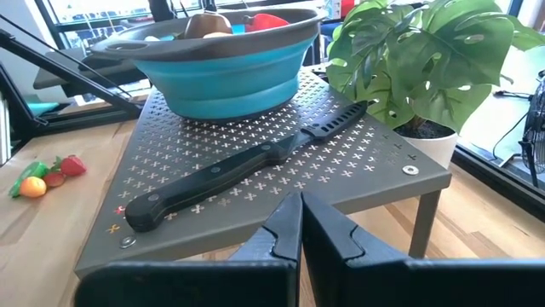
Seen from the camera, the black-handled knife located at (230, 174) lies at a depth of 0.175 m.
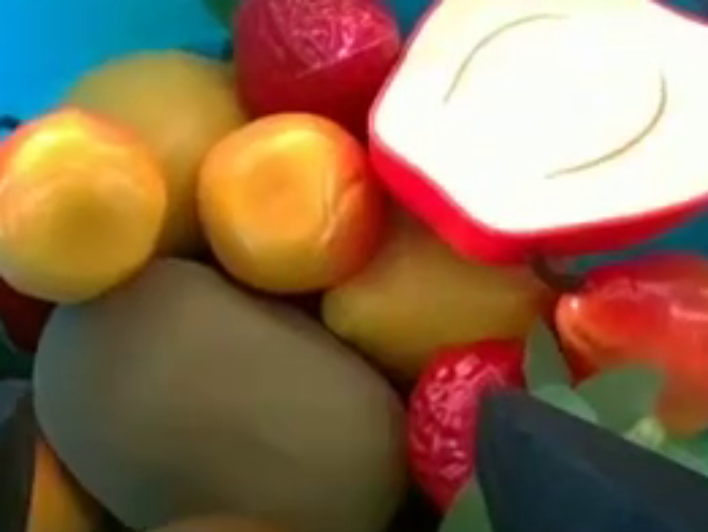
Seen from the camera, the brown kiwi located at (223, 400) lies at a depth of 0.144 m.
